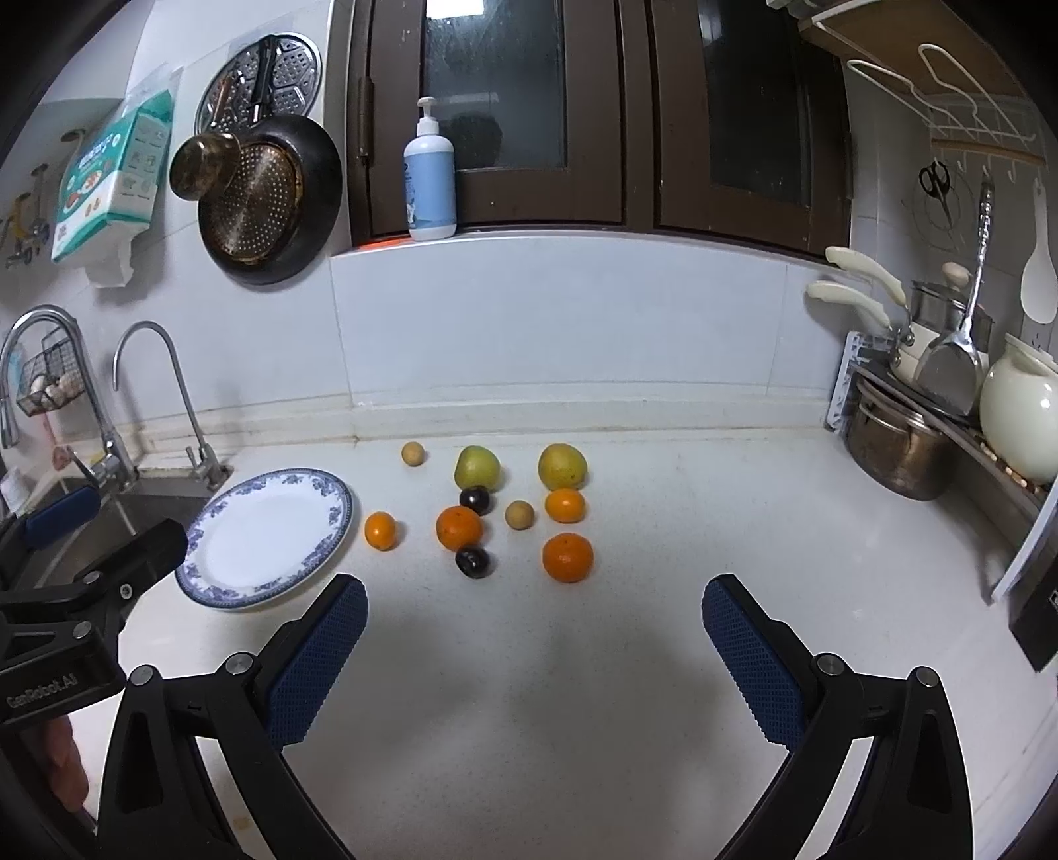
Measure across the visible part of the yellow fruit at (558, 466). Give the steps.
Actual span ≈ 4.8 cm
Edges: (538, 466), (587, 466)
Span in pixels = 587 - 538 = 49 px
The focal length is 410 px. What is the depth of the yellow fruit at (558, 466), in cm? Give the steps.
Depth = focal length * actual span / span in pixels = 410 * 4.8 / 49 = 40.2 cm
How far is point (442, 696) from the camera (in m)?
0.227
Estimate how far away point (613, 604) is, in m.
0.293
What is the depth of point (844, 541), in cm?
32.8
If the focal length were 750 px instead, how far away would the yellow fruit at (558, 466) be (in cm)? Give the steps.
Depth = focal length * actual span / span in pixels = 750 * 4.8 / 49 = 73.5 cm
